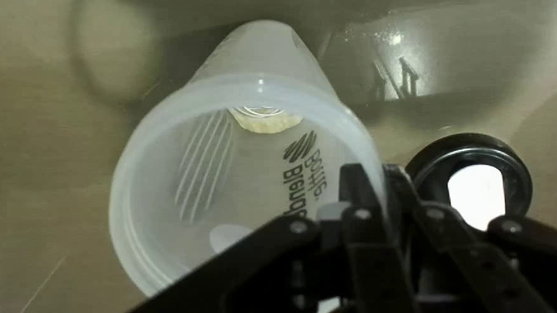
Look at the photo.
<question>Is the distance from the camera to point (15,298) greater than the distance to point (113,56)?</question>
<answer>Yes</answer>
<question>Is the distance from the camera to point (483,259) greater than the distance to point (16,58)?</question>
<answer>No</answer>
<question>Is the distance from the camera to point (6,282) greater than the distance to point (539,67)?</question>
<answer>Yes</answer>
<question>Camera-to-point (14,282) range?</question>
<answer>Roughly 43.9 cm from the viewpoint.</answer>
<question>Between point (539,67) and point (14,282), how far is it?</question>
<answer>Around 47.9 cm.</answer>
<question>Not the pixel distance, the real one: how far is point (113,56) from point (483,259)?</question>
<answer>Estimated: 30.1 cm.</answer>
